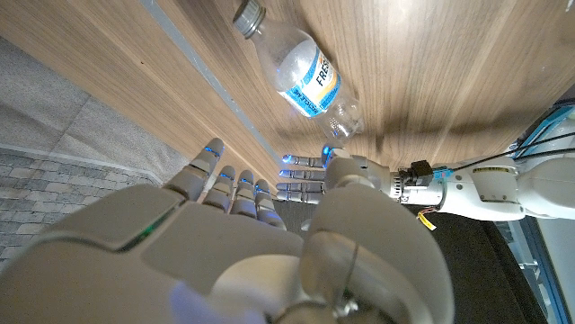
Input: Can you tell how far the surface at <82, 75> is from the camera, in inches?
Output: approx. 13.4in
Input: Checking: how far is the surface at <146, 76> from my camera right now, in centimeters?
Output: approx. 32.4cm
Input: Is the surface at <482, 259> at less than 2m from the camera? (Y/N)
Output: Y
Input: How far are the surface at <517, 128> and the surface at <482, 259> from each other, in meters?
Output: approx. 1.401m
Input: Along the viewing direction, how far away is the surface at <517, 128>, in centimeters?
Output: approx. 32.3cm
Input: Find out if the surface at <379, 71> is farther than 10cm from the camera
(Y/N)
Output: Y
